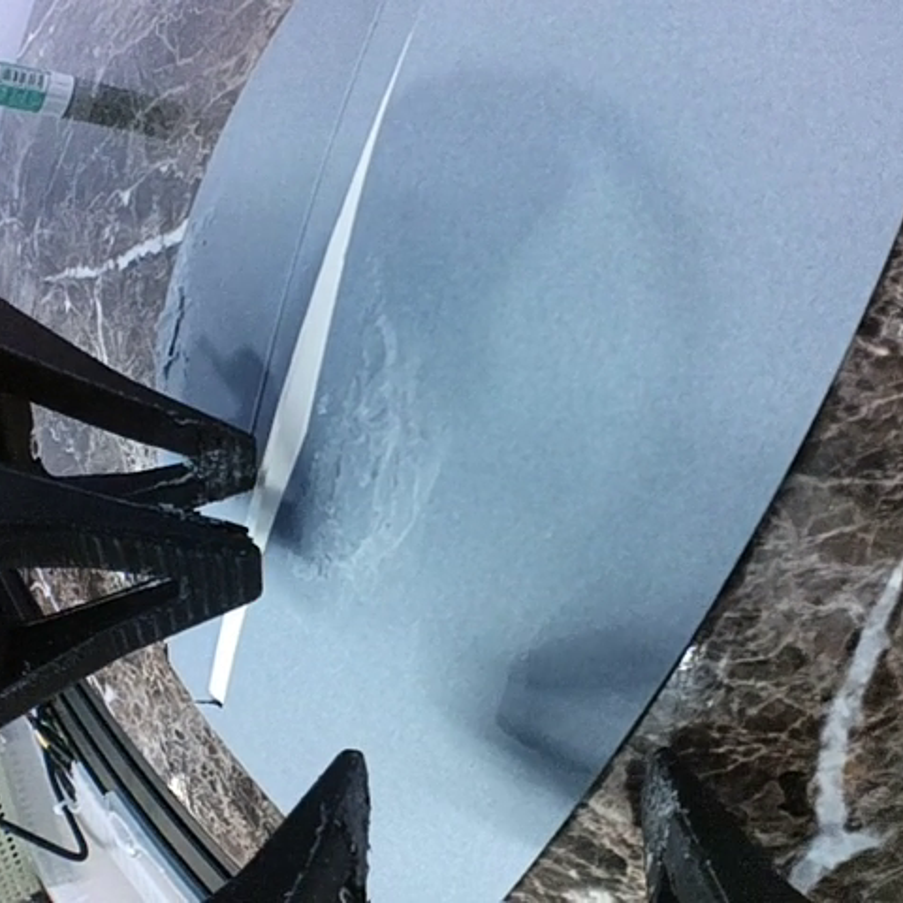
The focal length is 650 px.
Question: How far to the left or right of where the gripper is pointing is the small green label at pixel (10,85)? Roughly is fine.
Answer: 24 cm left.

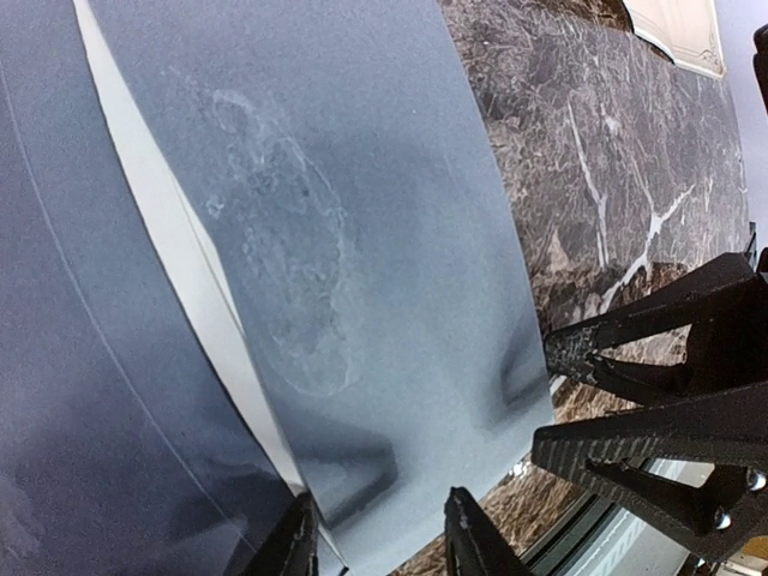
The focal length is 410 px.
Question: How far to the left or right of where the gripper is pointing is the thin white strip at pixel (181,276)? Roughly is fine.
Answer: 4 cm left.

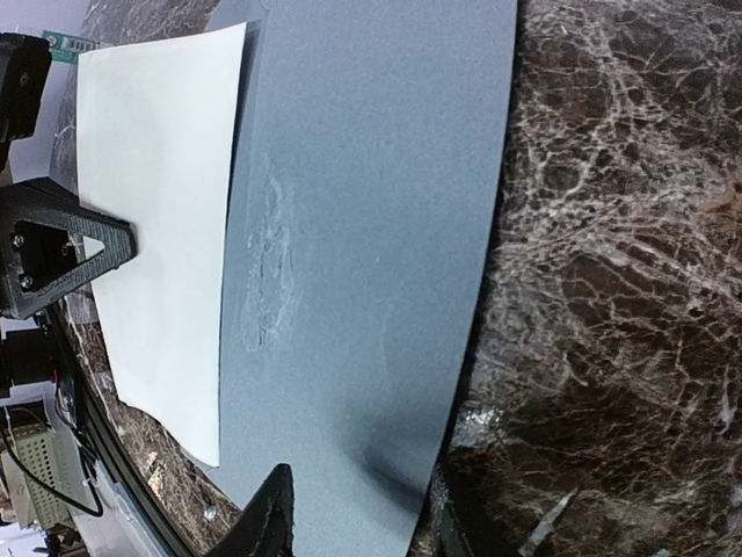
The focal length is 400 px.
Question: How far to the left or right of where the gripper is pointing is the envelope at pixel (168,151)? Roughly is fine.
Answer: 8 cm left.

